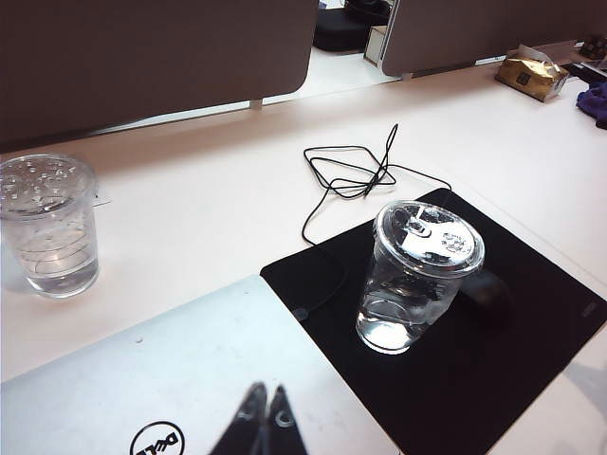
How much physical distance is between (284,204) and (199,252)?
147 mm

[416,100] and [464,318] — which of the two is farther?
[416,100]

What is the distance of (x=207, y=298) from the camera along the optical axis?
0.446m

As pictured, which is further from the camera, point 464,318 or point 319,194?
point 319,194

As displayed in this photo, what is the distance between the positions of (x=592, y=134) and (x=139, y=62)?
3.022 feet

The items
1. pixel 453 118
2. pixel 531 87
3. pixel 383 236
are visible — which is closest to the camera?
pixel 383 236

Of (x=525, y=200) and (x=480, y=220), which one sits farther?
(x=525, y=200)

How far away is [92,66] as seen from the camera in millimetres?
570

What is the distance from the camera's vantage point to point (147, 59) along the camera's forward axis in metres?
0.605

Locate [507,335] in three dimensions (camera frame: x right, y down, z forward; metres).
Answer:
(0.224, 0.121, 0.493)

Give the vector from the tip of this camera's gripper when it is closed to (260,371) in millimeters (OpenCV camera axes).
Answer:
(-38, 93, 302)

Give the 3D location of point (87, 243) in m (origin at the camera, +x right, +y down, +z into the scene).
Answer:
(-0.217, 0.014, 0.420)

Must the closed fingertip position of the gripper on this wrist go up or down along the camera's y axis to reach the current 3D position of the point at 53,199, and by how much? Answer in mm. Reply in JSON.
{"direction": "up", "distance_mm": 63}

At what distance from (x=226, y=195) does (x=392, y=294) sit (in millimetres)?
309

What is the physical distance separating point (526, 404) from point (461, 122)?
1.991 feet

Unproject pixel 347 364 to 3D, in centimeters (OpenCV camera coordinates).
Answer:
(3.6, 13.6, 43.1)

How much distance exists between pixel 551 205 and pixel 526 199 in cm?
4.1

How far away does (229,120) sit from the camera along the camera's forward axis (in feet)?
2.459

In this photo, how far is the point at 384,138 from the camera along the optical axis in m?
0.789

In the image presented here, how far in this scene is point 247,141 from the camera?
27.91 inches

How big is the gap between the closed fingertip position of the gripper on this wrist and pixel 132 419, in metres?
0.310

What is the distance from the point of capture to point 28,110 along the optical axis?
0.562 metres

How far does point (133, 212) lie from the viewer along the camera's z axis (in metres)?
0.548

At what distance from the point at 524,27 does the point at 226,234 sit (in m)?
1.017

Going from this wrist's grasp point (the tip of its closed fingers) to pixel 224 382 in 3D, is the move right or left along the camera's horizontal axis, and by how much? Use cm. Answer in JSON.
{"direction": "left", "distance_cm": 6.8}

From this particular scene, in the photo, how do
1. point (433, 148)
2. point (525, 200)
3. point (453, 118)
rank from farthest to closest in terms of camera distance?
point (453, 118) > point (433, 148) > point (525, 200)

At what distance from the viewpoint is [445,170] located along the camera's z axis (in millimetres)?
740
